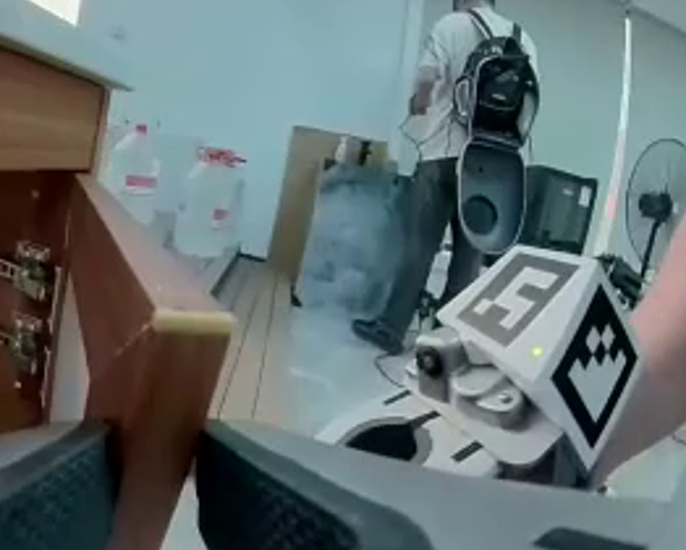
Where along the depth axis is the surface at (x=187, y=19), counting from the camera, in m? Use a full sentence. Measured from the camera, the surface at (x=187, y=19) is 2.29 m away.
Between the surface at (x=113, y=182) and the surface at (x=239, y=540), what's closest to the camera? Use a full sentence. Comparing how far the surface at (x=113, y=182) and the surface at (x=239, y=540) are from the camera, the nearer is the surface at (x=239, y=540).
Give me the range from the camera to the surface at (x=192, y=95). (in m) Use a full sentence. The distance between the camera and the surface at (x=192, y=95) comes out to 2.43 m.
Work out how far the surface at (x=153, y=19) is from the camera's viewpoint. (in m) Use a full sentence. The surface at (x=153, y=19) lies at roughly 2.24 m from the camera.
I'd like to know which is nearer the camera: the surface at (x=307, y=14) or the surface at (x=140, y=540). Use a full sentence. Of the surface at (x=307, y=14) and the surface at (x=140, y=540), the lower depth value goes to the surface at (x=140, y=540).
